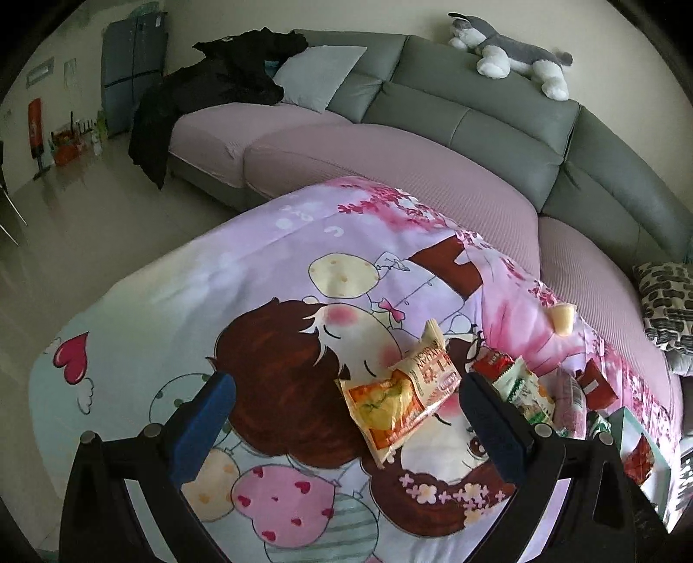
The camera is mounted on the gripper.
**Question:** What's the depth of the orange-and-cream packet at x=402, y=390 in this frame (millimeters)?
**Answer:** Roughly 161 mm from the viewpoint.

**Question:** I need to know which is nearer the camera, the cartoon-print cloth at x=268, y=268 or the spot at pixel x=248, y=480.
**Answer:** Looks like the spot at pixel x=248, y=480.

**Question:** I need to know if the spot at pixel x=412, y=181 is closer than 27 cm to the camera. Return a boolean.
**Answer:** false

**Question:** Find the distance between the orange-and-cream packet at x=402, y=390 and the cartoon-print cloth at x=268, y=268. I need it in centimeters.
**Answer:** Roughly 16.3 cm.

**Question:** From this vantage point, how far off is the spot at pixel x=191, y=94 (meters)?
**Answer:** 0.727 m.

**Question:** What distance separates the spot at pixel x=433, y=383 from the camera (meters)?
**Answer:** Roughly 0.174 m.

